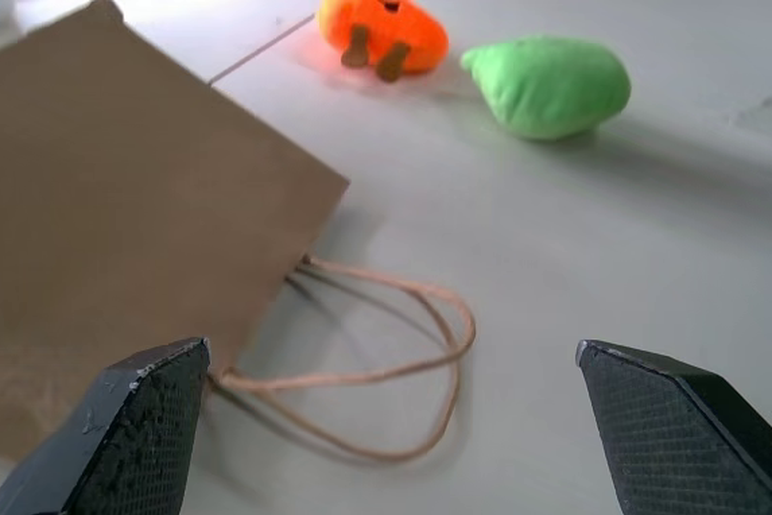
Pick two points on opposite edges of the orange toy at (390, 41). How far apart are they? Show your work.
Physical size ≈ 8.4 cm
Edge pixels: (328, 41), (447, 41)
Size in the image = 447 - 328 = 119 px
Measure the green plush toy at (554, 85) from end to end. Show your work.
Physical size ≈ 8.7 cm
Edge pixels: (485, 99), (626, 72)
Size in the image = sqrt((626 - 485)^2 + (99 - 72)^2) = 144 px
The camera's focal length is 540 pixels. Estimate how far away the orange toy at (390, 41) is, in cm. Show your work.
Depth = focal length * physical size / size in the image = 540 * 8.4 / 119 = 38.1 cm
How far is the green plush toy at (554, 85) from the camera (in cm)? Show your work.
Depth = focal length * physical size / size in the image = 540 * 8.7 / 144 = 32.6 cm
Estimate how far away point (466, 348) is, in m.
0.235
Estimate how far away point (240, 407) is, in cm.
21.2
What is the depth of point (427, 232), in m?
0.283
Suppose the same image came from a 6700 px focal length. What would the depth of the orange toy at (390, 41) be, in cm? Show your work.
Depth = focal length * physical size / size in the image = 6700 * 8.4 / 119 = 472.9 cm
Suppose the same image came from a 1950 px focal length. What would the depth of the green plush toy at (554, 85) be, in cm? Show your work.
Depth = focal length * physical size / size in the image = 1950 * 8.7 / 144 = 117.8 cm
